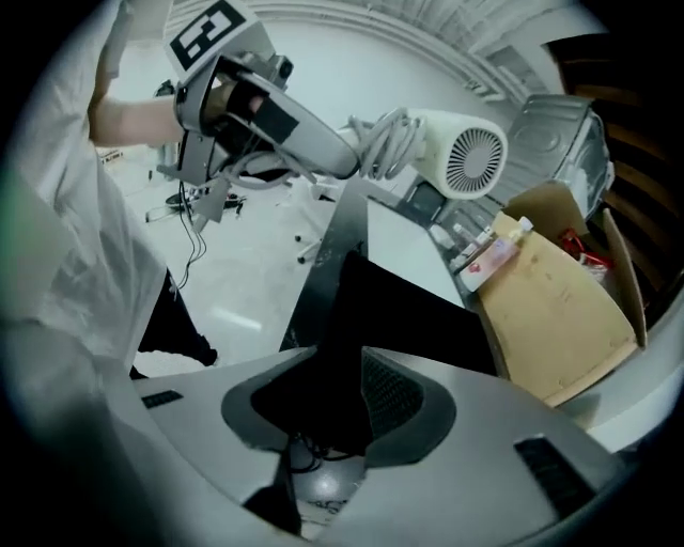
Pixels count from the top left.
What's the depth to the surface at (375, 206) in centimeters?
It's roughly 54.3cm from the lens.
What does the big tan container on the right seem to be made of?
Brown cardboard
Let me know the depth of the round slotted grille near (476, 161). Measure in centimeters.
Approximately 10.8cm.
The surface at (275, 302) is further than the surface at (462, 160) by how much in centimeters?
The gap is 94.5cm.
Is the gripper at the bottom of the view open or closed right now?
The gripper looks open.
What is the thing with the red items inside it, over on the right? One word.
Box
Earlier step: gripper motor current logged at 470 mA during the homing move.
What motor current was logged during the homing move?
470 mA
Determine whether the surface at (367, 172) or the surface at (262, 284) is closer to the camera.
That would be the surface at (367, 172).
